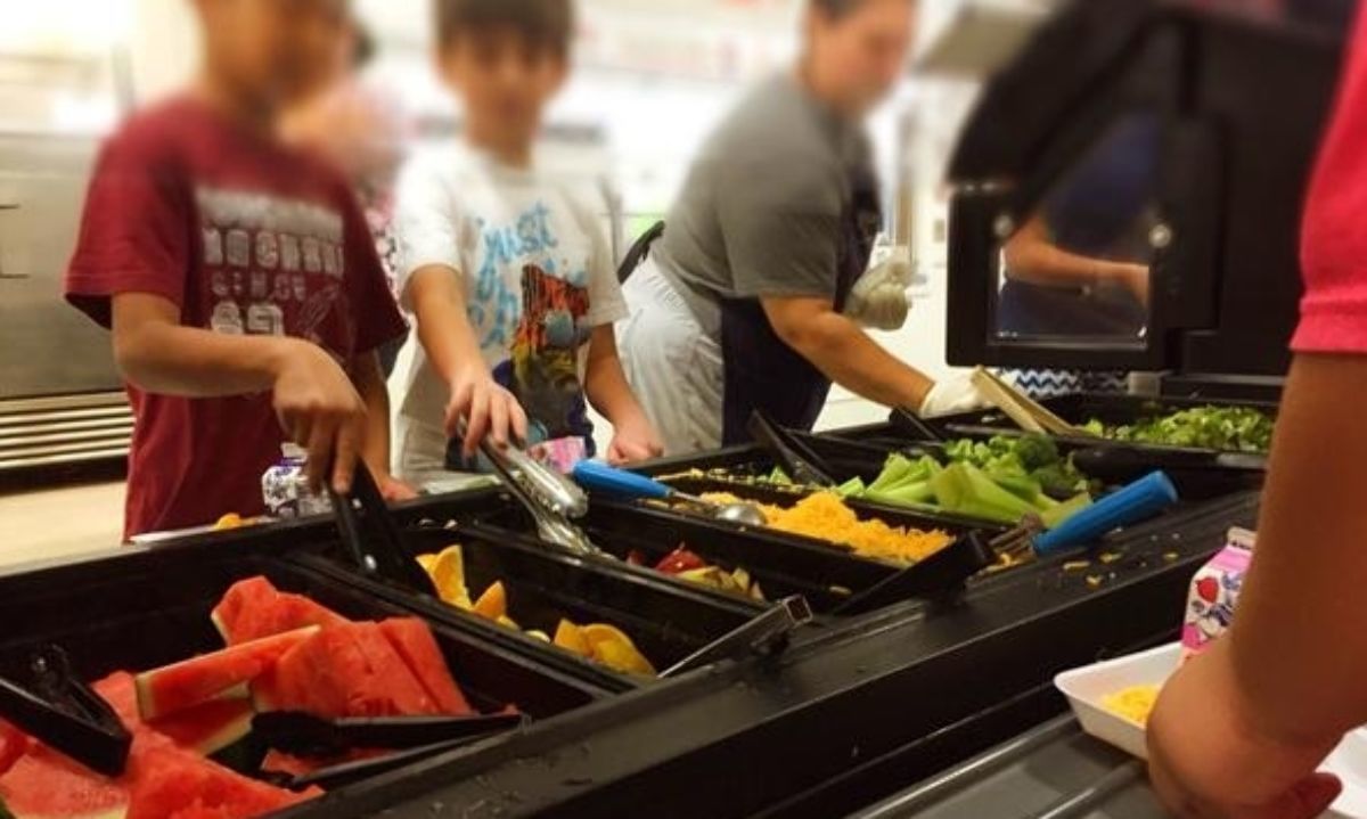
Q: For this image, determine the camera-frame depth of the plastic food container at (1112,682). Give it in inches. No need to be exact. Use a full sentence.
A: From the lens, the plastic food container at (1112,682) is about 54 inches away.
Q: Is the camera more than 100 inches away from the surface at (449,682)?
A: no
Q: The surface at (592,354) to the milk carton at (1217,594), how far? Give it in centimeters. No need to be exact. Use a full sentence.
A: The milk carton at (1217,594) lies at a distance from the surface at (592,354) of about 134 centimeters.
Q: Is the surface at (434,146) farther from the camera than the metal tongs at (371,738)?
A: no
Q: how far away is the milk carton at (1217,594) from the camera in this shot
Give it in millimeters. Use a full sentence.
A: Along the camera's viewing axis, the milk carton at (1217,594) is 1375 millimeters out.
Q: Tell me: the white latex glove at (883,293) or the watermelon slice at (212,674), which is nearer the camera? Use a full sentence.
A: Of the white latex glove at (883,293) and the watermelon slice at (212,674), the one in front from the camera's view is the watermelon slice.
